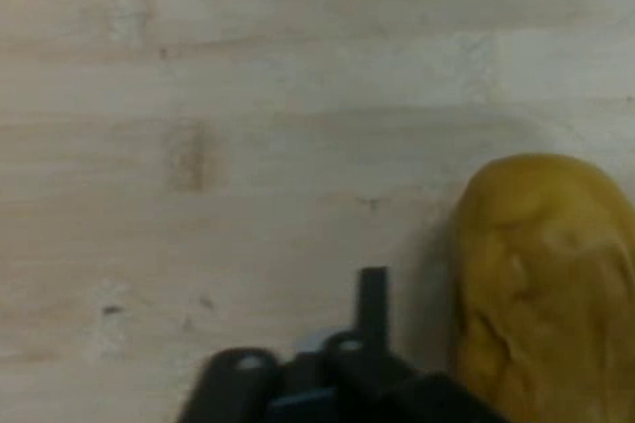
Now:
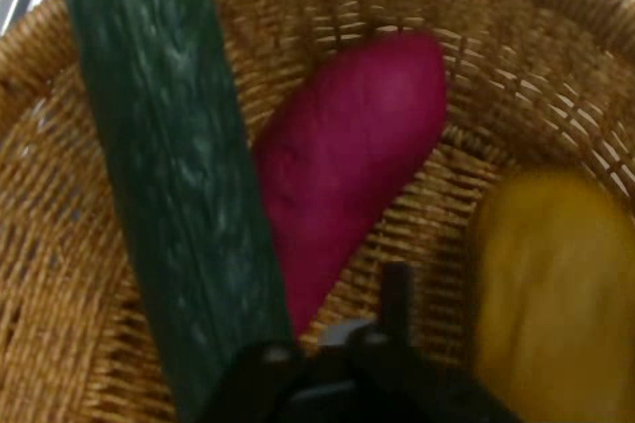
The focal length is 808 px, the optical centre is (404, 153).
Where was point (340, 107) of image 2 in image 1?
out of view
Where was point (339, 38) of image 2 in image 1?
out of view
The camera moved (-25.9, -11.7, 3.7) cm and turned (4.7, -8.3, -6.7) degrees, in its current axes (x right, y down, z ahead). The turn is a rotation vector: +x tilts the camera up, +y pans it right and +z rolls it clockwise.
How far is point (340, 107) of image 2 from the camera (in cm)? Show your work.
Match in image 1: out of view, so can't triangulate
Depth by eye ≈ 25.6 cm
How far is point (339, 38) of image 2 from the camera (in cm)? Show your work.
Match in image 1: out of view, so can't triangulate
Depth by eye ≈ 28.1 cm
